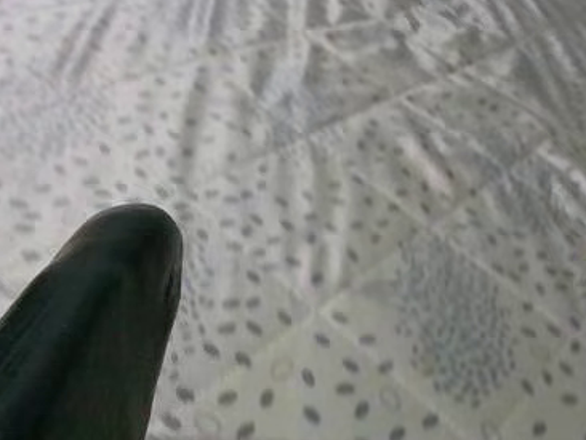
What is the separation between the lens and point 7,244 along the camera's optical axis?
303mm

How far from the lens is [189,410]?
0.26 metres

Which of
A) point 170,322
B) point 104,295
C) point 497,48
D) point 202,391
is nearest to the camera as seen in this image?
point 104,295

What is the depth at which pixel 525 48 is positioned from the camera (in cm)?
58.8

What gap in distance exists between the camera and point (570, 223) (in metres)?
0.41

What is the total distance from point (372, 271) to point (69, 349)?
0.28m

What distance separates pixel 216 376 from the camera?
0.903 ft

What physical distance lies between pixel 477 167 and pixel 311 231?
0.477 ft

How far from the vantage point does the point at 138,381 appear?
0.08 meters

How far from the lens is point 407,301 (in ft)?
1.07

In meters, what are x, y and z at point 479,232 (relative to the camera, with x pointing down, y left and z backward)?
(0.008, -0.111, -0.379)

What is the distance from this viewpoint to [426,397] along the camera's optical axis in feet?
0.95

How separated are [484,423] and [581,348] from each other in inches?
3.26

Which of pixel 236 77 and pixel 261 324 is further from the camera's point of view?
pixel 236 77

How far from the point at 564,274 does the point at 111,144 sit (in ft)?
0.88

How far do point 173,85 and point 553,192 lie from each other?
25.9 centimetres

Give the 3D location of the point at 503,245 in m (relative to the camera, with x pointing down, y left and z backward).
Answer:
(0.015, -0.124, -0.375)

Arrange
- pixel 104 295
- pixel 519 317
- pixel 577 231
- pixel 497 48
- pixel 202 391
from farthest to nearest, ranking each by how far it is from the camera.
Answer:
pixel 497 48, pixel 577 231, pixel 519 317, pixel 202 391, pixel 104 295

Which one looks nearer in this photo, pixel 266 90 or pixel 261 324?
pixel 261 324

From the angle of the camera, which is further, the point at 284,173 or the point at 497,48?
the point at 497,48

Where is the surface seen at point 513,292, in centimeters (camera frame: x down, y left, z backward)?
(4.0, -12.1, -34.9)

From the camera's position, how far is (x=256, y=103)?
1.393ft
